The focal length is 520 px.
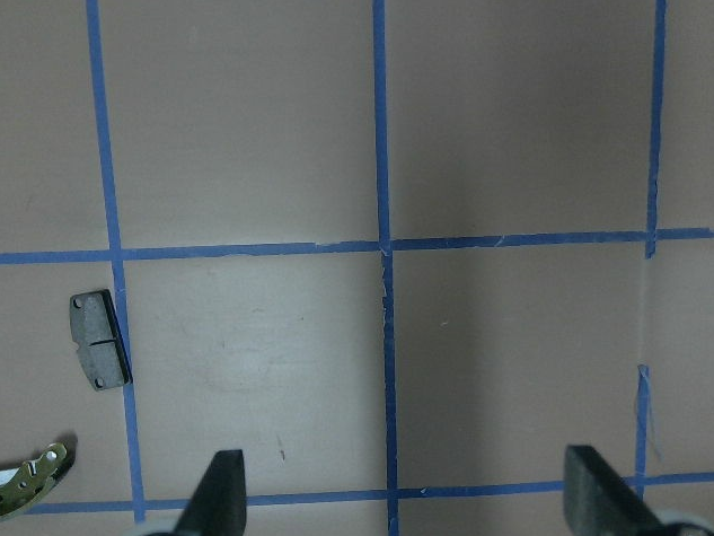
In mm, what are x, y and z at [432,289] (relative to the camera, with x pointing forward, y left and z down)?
(474, -69, 19)

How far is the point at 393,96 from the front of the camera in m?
0.450

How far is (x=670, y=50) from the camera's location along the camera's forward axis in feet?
1.477

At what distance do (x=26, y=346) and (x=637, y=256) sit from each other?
56.1 centimetres

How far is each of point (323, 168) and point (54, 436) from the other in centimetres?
35.0

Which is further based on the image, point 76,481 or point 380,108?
point 76,481

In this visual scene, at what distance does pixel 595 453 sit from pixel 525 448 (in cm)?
39.3

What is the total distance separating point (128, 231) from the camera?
46.0cm

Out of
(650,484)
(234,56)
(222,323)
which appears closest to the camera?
(234,56)

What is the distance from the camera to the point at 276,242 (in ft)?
1.525

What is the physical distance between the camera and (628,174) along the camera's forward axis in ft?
1.523

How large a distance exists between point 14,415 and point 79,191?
0.713ft

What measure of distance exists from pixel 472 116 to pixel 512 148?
0.150 ft

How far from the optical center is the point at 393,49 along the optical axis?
0.444m

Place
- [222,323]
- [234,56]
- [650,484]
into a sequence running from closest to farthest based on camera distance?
[234,56]
[222,323]
[650,484]

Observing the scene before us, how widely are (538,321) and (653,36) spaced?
0.268 m

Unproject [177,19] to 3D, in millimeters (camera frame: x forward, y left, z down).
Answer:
(437, 150, -208)

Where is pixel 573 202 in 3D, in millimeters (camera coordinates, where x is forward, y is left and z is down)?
(466, -194, -59)

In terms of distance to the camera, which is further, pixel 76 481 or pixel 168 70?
pixel 76 481

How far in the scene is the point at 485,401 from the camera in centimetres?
49.0

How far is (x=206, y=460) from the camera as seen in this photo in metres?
0.491

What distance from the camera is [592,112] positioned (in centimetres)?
45.6
